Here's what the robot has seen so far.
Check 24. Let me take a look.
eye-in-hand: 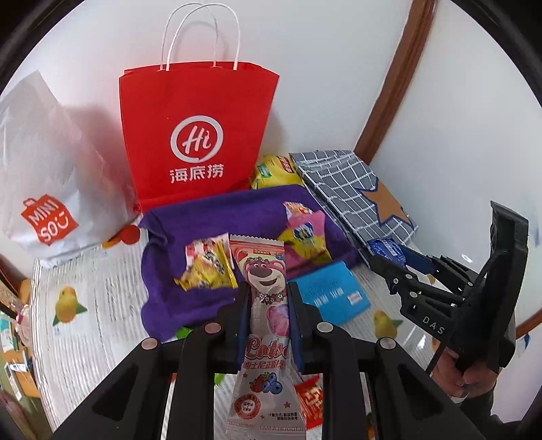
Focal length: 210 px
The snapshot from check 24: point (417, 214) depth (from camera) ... 55.8 cm
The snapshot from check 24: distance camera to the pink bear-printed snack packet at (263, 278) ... 11.4 cm
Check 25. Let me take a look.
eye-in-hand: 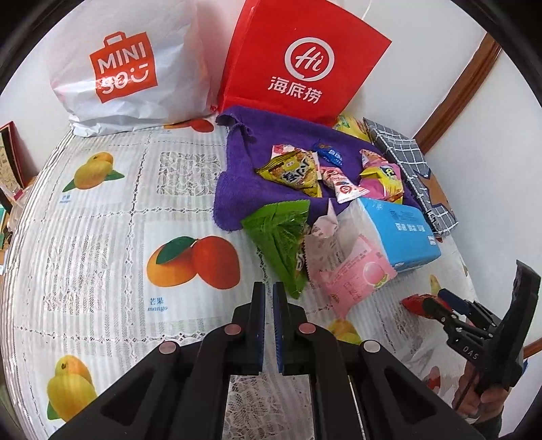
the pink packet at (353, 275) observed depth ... 17.3 cm
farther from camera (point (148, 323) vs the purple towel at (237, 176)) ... the purple towel at (237, 176)
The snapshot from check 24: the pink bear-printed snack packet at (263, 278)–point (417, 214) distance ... 67.4 cm
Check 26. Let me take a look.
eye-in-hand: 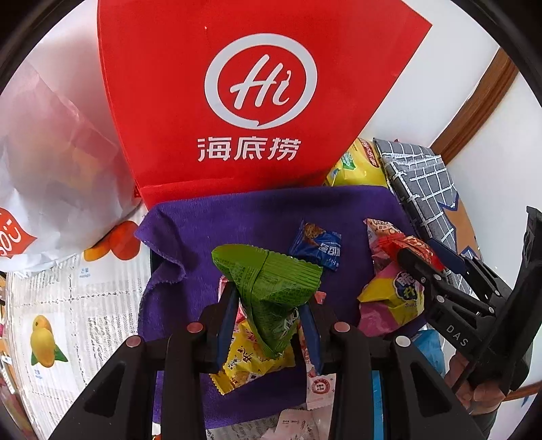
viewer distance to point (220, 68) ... 10.1 cm
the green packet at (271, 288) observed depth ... 9.9 cm
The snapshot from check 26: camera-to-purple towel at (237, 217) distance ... 22.7 cm
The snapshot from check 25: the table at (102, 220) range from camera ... 15.7 cm
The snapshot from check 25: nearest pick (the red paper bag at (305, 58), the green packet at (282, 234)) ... the green packet
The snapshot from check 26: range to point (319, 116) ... 15.8 cm
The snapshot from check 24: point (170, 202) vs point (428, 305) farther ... point (170, 202)
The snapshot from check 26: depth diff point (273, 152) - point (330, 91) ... 5.5 cm
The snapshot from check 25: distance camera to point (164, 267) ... 15.9 cm
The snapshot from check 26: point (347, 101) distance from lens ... 14.3 cm
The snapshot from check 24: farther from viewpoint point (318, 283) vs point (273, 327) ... point (318, 283)
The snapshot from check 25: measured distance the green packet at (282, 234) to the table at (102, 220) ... 17.6 cm
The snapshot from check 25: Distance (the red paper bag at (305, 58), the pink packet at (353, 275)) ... 32.4 cm
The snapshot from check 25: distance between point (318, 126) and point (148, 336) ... 41.0 cm
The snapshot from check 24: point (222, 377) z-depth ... 21.7 cm
